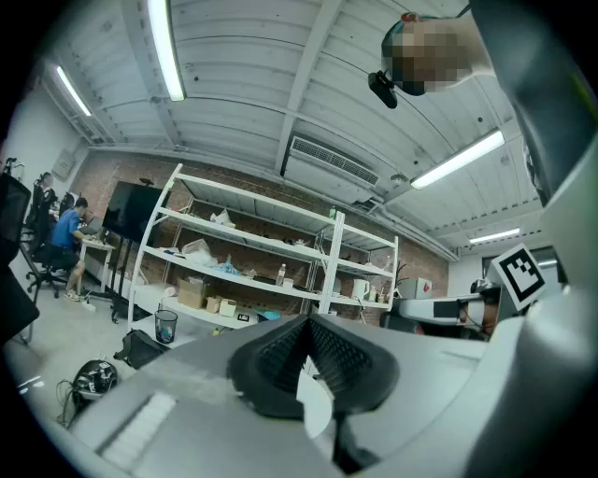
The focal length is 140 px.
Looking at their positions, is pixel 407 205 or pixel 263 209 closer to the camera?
pixel 263 209

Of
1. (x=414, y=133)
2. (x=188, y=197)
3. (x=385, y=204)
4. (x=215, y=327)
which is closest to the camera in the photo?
(x=414, y=133)

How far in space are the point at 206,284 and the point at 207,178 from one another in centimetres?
163.7

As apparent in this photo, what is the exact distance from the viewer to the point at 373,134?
1.297 metres

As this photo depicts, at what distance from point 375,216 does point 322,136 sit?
1.482 meters

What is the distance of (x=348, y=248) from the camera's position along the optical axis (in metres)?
2.190

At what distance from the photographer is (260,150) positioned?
1.918 metres

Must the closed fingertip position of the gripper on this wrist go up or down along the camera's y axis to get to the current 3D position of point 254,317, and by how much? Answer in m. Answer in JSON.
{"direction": "down", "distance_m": 0.725}

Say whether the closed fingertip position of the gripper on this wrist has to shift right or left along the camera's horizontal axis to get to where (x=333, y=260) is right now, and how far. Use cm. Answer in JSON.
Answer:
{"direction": "right", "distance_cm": 29.5}

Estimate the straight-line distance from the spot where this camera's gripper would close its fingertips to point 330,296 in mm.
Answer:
1363

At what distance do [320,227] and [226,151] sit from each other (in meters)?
2.083

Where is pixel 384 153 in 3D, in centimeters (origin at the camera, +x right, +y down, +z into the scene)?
(102.5, -114.2, 147.7)

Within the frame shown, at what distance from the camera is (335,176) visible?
1732 millimetres

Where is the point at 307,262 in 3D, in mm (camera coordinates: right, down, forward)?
(59, 283, 2000)

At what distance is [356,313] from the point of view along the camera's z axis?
2040 mm

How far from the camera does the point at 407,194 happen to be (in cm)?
179.3

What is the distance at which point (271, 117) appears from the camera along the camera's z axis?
1.359 metres

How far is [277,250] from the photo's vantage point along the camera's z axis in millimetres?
1722

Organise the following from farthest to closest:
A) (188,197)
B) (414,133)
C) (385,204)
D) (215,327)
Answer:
(385,204)
(188,197)
(215,327)
(414,133)

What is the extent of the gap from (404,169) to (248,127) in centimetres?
220.9

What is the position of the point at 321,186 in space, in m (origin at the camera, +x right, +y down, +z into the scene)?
(0.267, -0.838, 1.983)

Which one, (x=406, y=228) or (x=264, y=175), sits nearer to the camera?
(x=264, y=175)

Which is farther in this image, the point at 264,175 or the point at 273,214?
the point at 264,175

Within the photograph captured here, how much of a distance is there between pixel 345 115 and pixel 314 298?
1949mm

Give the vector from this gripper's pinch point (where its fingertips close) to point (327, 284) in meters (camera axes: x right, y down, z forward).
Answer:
(0.230, 0.361, 1.265)

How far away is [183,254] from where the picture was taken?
111.7cm

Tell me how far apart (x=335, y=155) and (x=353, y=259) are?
60.03 inches
